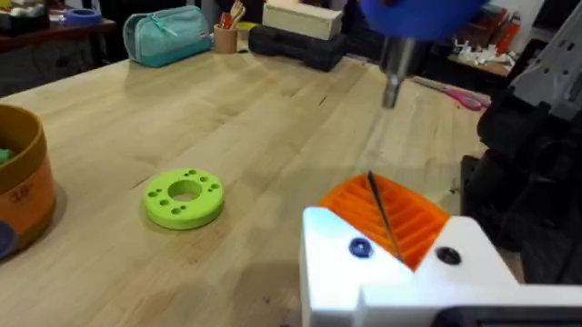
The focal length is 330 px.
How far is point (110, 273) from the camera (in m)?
0.295
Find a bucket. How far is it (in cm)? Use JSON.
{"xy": [19, 182], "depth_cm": 26.9}
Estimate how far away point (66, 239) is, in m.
0.318
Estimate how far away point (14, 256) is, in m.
0.296
